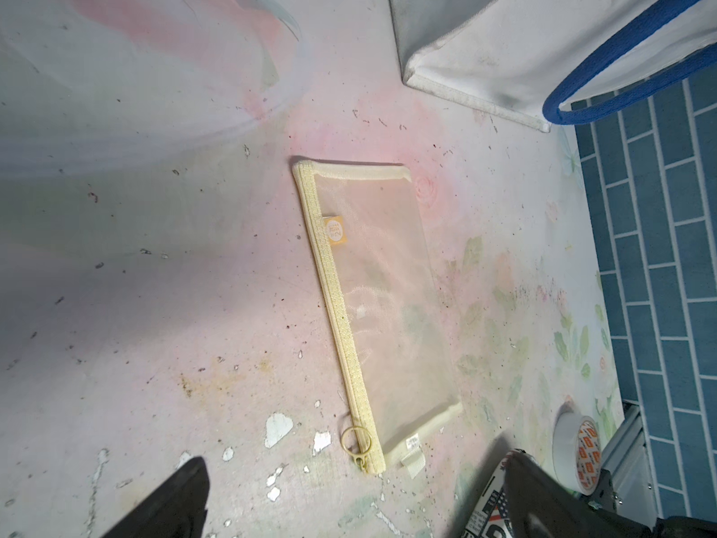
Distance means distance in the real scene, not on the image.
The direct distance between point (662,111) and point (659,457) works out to 23.9in.
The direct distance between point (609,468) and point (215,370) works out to 25.4in.
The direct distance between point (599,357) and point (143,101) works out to 26.8in.
